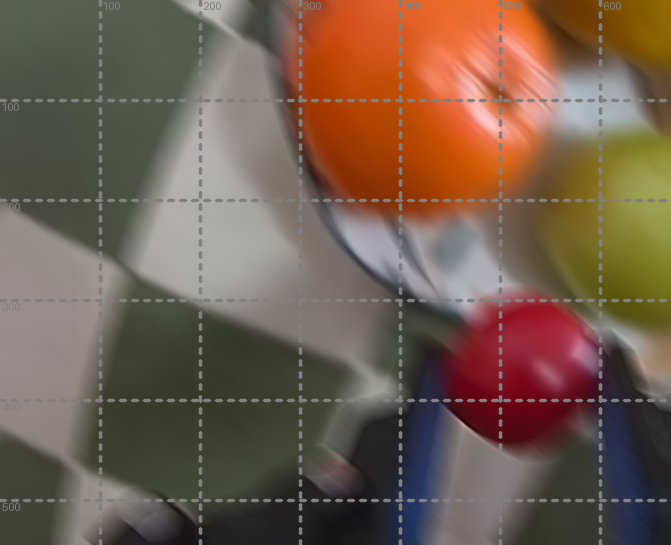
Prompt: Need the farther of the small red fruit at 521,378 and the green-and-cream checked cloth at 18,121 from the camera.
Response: green-and-cream checked cloth

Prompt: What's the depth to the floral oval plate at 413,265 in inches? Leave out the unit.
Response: 8

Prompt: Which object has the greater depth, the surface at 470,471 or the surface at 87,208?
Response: surface at 470,471

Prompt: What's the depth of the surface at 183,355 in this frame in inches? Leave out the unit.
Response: 8

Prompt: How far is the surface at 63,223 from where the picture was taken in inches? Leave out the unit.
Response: 7

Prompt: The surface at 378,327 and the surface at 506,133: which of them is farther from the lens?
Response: surface at 378,327

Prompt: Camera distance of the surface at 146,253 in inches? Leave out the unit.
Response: 7

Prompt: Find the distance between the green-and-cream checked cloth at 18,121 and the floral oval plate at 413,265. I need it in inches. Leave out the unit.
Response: 5

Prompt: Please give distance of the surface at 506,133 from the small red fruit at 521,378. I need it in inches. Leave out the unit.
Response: 2

